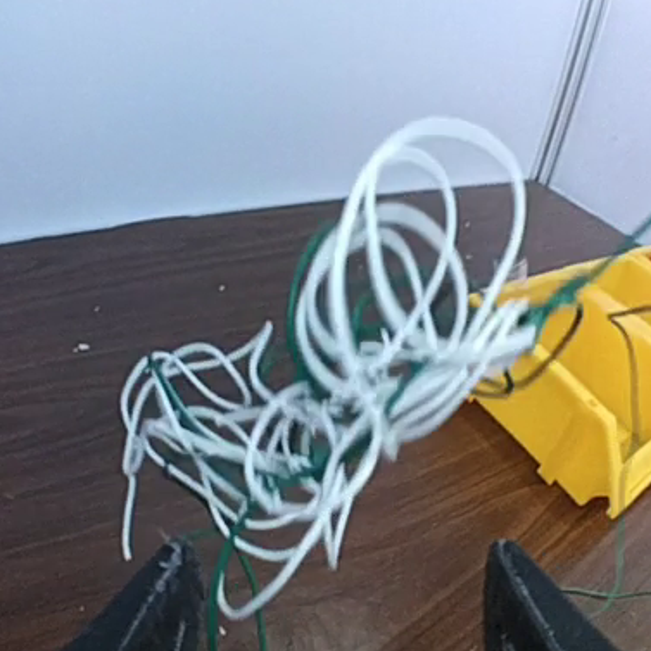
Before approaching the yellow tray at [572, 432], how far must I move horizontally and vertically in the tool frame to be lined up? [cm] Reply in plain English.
The alignment correction needed for the yellow tray at [572, 432] in the gripper frame is 14.9 centimeters to the right and 15.0 centimeters down.

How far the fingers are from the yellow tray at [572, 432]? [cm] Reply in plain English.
The distance from the fingertips to the yellow tray is 29.6 centimeters.

